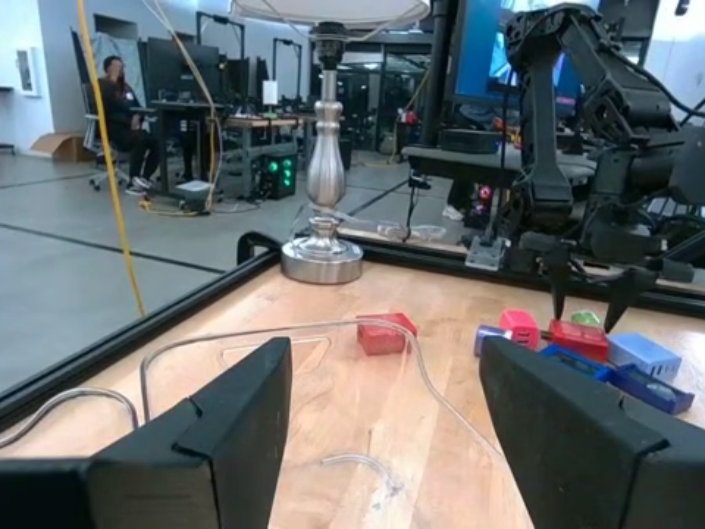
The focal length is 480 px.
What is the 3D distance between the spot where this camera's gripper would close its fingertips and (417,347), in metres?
0.413

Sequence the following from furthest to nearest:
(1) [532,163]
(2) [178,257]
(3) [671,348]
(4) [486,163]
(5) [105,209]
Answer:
(5) [105,209], (2) [178,257], (4) [486,163], (1) [532,163], (3) [671,348]

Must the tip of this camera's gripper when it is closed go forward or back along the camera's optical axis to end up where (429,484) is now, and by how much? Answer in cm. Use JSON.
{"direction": "forward", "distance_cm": 22.2}

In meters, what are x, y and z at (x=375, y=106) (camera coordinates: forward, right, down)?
(5.989, 0.281, -1.977)

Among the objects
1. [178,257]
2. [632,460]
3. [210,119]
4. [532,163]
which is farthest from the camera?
[210,119]

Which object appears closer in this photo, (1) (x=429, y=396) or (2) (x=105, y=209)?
(1) (x=429, y=396)

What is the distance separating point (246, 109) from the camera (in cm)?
486.8

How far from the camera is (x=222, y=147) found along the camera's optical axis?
4721mm

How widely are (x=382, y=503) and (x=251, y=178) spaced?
4.672 metres

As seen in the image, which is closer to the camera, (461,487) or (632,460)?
(632,460)

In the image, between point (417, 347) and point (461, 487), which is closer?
point (461, 487)

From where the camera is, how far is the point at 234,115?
462.1cm

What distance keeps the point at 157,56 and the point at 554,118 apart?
424.8 centimetres

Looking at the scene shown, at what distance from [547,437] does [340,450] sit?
303mm

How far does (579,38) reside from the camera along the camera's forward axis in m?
0.595

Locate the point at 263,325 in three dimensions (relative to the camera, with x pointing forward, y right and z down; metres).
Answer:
(0.542, -0.102, 0.070)

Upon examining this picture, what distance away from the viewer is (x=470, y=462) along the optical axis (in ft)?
1.167

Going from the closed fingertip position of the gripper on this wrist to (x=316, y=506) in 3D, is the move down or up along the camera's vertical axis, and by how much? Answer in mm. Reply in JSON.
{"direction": "down", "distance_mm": 137}

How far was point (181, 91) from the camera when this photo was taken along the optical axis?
427.5 centimetres

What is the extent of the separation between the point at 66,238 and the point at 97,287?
969mm

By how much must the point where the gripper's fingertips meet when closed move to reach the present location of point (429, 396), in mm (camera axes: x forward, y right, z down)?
(327, 63, 100)

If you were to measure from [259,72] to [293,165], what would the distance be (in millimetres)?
1064

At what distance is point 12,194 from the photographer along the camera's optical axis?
4.266 metres

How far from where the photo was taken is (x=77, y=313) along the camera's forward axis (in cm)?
227.6

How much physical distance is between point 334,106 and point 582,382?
2.041ft

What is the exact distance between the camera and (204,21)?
501.7 cm

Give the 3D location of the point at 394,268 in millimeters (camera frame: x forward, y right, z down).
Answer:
(765, 66, 6)
